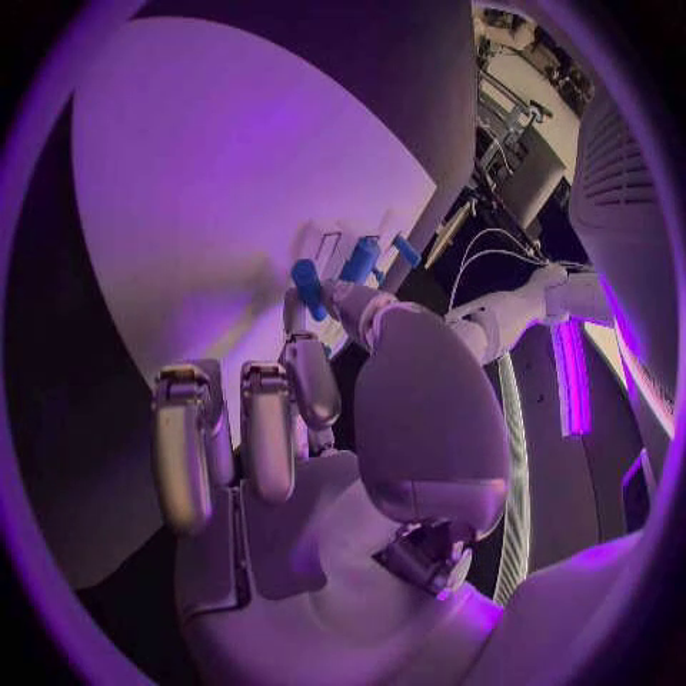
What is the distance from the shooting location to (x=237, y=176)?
2.37 inches

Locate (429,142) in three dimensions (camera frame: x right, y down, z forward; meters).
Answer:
(0.099, -0.174, 0.151)

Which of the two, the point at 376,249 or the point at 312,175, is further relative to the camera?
the point at 376,249

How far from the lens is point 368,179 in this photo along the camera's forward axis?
126mm

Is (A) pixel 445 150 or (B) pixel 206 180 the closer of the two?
(B) pixel 206 180

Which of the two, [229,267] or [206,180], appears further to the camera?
[229,267]

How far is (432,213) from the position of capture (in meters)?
0.369

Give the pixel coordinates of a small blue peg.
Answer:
(309, 289)

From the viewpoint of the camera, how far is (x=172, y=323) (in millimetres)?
74

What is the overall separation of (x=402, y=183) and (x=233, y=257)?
176mm

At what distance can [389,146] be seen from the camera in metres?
0.115

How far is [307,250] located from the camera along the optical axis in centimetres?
12.3

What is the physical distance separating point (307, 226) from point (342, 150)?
0.044 m

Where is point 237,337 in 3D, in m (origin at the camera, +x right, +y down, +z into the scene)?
(-0.072, -0.003, 0.128)

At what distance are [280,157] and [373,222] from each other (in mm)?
129

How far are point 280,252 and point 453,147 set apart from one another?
309mm

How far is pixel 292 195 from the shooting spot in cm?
8.8

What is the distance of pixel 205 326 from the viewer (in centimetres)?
9.4
